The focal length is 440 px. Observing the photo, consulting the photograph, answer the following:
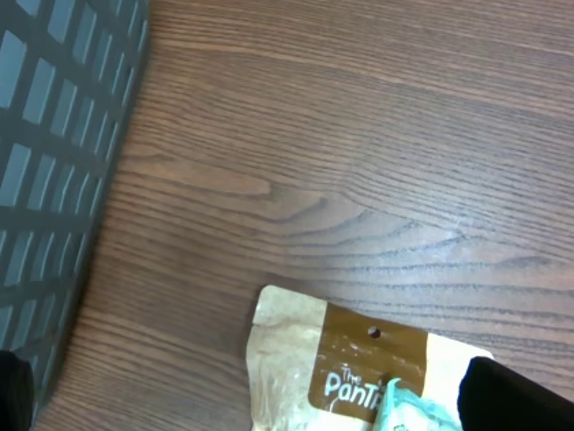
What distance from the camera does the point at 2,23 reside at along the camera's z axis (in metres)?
0.141

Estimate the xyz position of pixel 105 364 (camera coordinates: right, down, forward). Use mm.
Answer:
(-130, 107, 303)

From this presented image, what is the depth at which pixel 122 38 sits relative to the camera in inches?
9.52

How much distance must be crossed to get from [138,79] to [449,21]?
0.709 ft

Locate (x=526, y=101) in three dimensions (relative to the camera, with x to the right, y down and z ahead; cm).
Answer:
(15.7, -7.5, 31.1)

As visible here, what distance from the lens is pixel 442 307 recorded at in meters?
0.301

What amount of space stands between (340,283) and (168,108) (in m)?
0.174

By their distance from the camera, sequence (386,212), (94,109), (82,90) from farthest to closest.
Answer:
(386,212)
(94,109)
(82,90)

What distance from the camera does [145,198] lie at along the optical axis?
312mm

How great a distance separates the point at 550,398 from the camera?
0.077 metres

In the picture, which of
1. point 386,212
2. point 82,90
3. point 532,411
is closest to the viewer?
point 532,411

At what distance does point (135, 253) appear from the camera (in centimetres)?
30.9

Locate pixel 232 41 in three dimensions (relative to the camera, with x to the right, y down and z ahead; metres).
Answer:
(-0.040, -0.126, 0.319)

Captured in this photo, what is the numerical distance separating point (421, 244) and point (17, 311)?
24.4 centimetres

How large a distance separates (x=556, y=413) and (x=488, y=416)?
0.018m

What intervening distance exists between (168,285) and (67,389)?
10.7 centimetres

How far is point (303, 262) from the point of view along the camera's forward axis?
30.5 cm

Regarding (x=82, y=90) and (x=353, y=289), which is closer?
(x=82, y=90)

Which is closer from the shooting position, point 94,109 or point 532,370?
point 94,109

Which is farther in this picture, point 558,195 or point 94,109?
point 558,195

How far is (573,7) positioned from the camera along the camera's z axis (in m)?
0.315

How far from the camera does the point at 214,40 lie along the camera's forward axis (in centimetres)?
32.0

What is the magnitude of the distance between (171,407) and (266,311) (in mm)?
97
